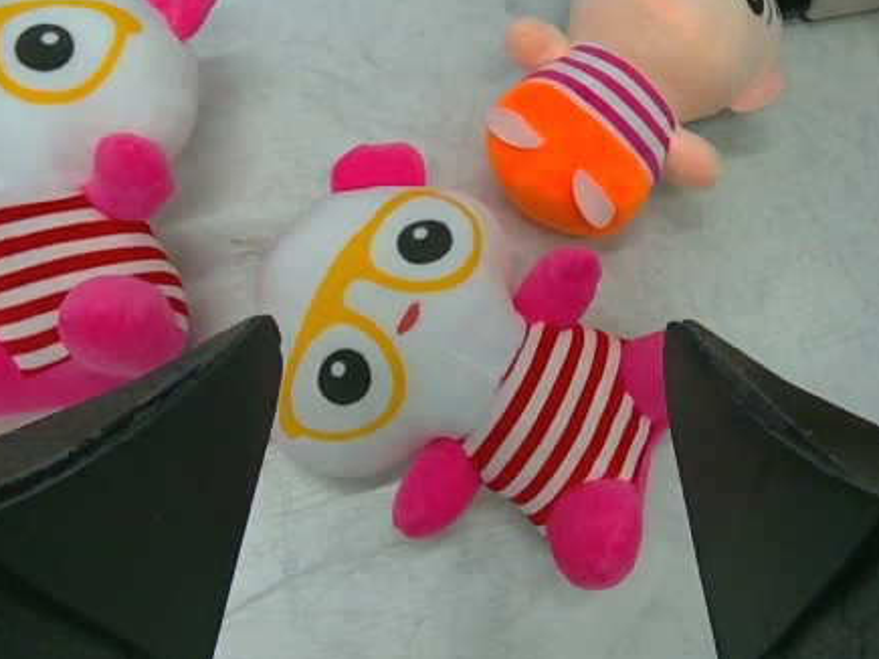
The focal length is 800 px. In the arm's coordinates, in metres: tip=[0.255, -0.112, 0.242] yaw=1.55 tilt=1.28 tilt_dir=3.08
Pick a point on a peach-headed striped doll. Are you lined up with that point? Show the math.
Peach-headed striped doll: pixel (669, 43)
Where the gripper would land if it went straight down: (424, 454)
Offset right in the picture ≈ 0.098 m
Offset up in the picture ≈ 0.179 m
Picture right, in the arm's axes = (cos(yaw), sin(yaw)) = (cos(1.55), sin(1.55)) = (0.021, 1.000)
Picture up, in the arm's axes = (-sin(yaw), cos(yaw)) = (-1.000, 0.021)
Move = offset right · picture right + offset up · picture up = 0.098 · (0.021, 1.000) + 0.179 · (-1.000, 0.021) = (-0.177, 0.102) m
Goal = tip + move = (0.255, -0.112) + (-0.177, 0.102) = (0.078, -0.010) m
Distance to move = √((-0.177)² + 0.102²) = 0.204 m
Lined up (within 0.02 m)? 0.204 ≥ 0.02, so no
